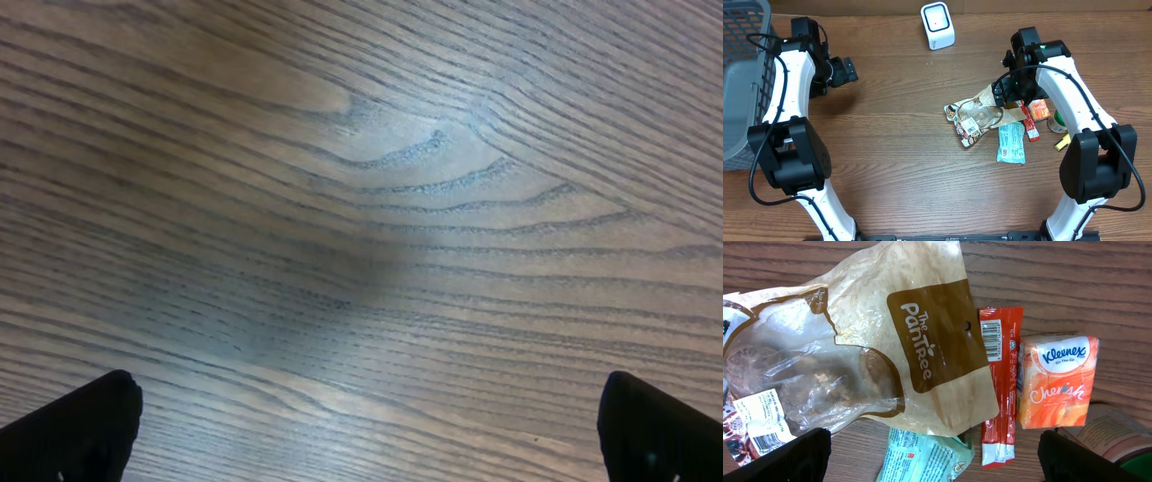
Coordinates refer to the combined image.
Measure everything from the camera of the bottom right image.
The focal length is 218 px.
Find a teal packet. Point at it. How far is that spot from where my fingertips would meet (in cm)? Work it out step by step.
Where the fingertips would meet: pixel (935, 440), depth: about 9.5 cm
Teal packet: pixel (923, 458), depth: about 18.9 cm
Ahead = object depth - fingertip depth = 18.9 - 9.5 = 9.4 cm
Right of the fingertips: about -1.0 cm
Down from the fingertips: about 5.1 cm
Total distance = sqrt(ahead^2 + right^2 + down^2) = sqrt(9.4^2 + (-1.0)^2 + 5.1^2) = 10.7 cm
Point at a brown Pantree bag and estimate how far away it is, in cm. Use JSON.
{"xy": [917, 328], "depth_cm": 14.9}
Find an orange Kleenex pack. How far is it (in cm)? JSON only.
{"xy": [1058, 381], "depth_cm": 16.2}
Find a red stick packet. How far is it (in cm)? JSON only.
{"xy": [999, 381], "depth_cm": 17.9}
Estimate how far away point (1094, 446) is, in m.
0.16
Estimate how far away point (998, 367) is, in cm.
17.6
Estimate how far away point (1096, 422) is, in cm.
17.4
